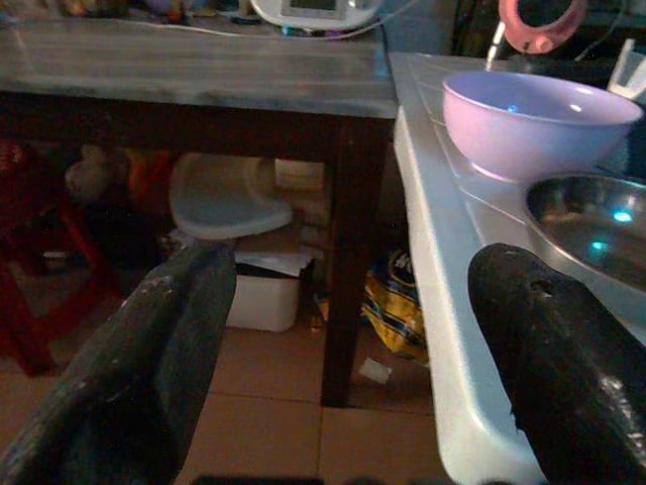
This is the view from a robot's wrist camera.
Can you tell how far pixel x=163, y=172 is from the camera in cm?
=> Looks like 104.3 centimetres.
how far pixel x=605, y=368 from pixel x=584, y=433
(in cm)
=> My estimate is 1.1 centimetres.
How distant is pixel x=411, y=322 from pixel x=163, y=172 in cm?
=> Estimated: 71.5 centimetres.
